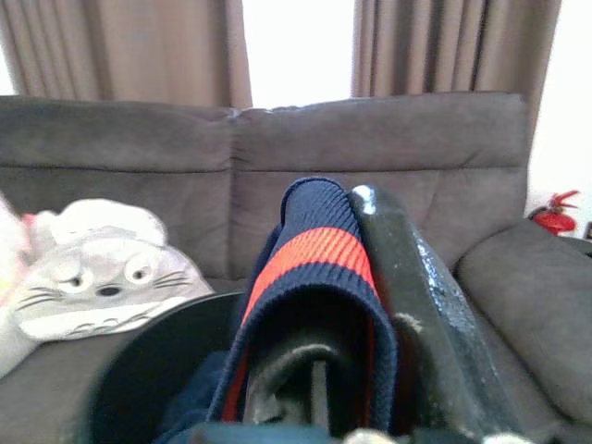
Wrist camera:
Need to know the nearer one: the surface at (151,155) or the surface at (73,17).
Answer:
The surface at (151,155).
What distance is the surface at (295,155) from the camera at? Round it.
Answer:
~103 centimeters.
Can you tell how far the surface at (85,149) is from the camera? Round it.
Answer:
~104 centimeters.
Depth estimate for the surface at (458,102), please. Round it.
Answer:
~101 centimeters.
